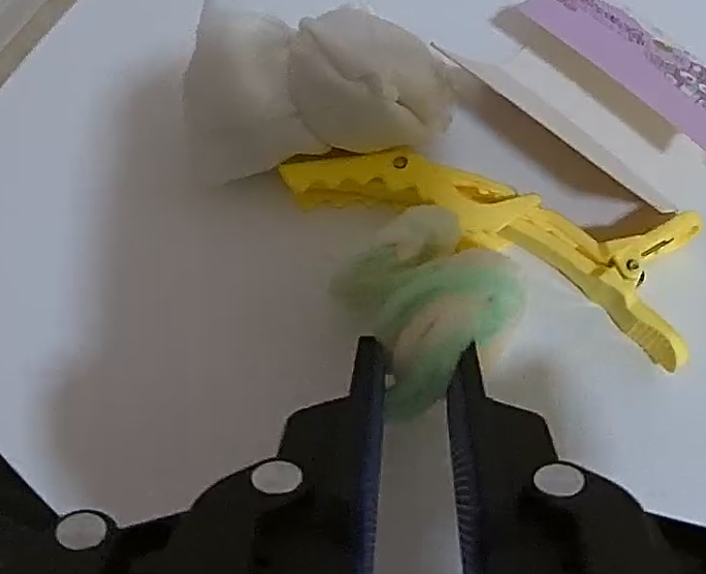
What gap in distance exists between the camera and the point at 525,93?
0.522 feet

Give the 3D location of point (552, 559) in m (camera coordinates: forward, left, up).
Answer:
(0.071, -0.024, -0.035)

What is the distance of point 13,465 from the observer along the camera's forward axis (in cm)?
15.4

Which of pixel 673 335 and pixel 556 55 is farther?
pixel 556 55

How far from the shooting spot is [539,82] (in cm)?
16.2

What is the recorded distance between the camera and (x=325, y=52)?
13.2cm

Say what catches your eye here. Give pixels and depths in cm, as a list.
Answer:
- white card (567, 121): 15.6 cm
- green-and-cream fluffy wad (430, 304): 12.1 cm

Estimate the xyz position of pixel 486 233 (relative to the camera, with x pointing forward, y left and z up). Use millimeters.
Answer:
(139, -30, 12)

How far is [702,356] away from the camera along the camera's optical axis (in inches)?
5.17

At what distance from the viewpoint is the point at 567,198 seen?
0.15m

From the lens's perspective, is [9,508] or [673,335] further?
[9,508]

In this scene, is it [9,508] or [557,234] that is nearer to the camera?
[557,234]

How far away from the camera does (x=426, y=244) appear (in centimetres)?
13.2

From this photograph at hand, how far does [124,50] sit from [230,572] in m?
0.18

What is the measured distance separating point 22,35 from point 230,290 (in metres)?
1.03

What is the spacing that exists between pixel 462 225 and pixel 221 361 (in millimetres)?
67

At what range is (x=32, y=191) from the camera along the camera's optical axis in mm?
182

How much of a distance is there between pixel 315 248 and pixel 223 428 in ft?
0.16
